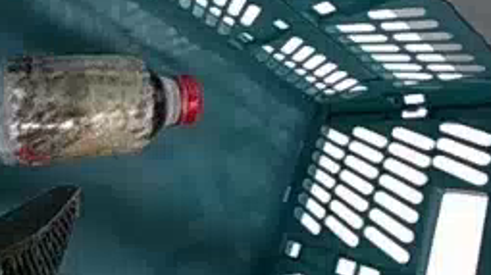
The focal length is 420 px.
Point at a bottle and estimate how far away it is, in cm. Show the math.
Pixel: (93, 110)
Opposite edges: (93, 55), (97, 155)
Size in the image = √((97 - 93)² + (155 - 55)²) = 100 px
Real size ≈ 6.1 cm
Distance from the camera = focal length · real size / size in the image = 420 · 6.1 / 100 = 25.6 cm
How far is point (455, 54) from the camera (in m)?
0.265
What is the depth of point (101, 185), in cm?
31.4
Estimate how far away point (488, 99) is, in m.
0.289
